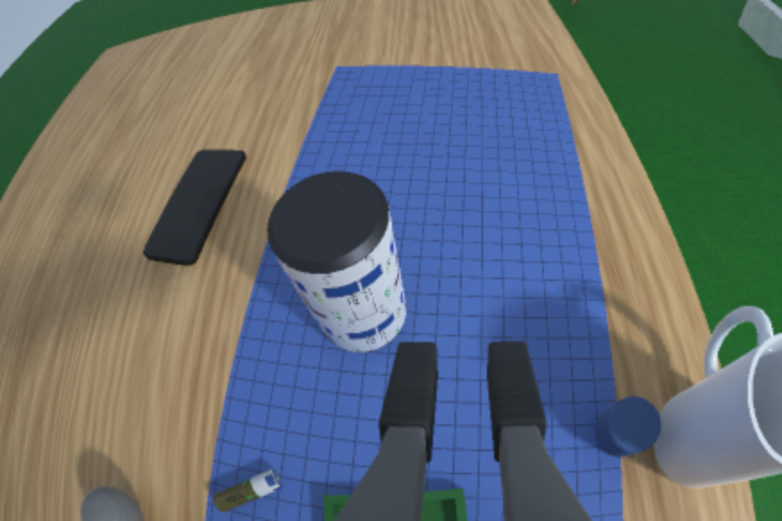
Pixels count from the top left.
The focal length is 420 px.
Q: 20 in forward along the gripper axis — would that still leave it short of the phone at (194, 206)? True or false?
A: false
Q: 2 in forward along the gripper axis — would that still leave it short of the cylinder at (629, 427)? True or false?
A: true
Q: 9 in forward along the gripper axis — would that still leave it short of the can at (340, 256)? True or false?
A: false
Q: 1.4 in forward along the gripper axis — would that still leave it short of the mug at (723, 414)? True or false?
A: true
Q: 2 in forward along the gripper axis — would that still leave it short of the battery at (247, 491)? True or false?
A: true
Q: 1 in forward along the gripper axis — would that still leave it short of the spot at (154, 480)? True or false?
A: true
